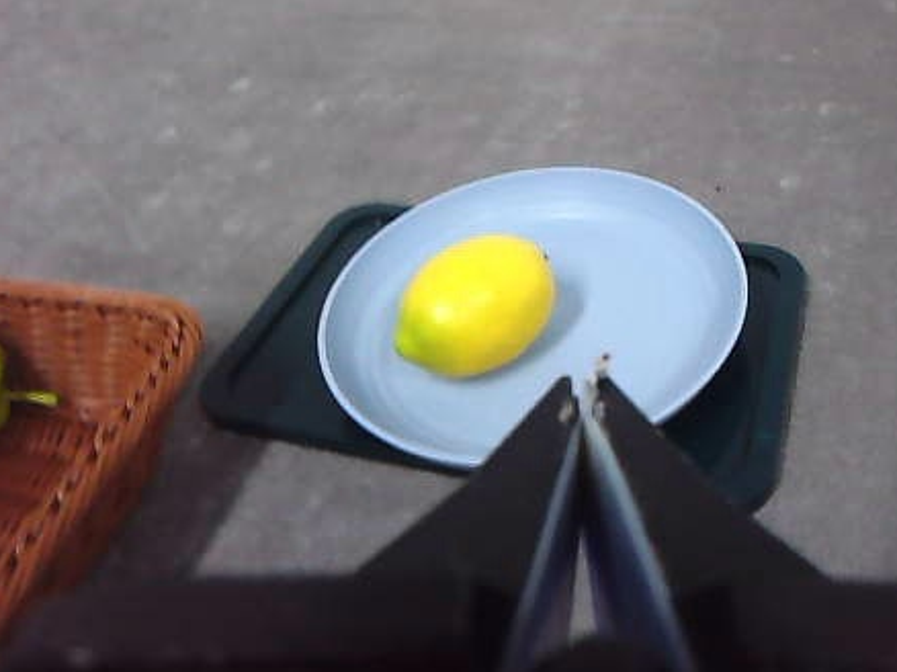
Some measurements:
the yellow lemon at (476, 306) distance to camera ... 39.2 cm
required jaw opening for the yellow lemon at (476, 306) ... 6.1 cm
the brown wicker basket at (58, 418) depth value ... 43.1 cm
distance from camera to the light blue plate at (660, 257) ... 46.4 cm
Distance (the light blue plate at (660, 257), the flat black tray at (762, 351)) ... 7.2 cm
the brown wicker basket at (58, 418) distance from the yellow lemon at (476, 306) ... 20.9 cm
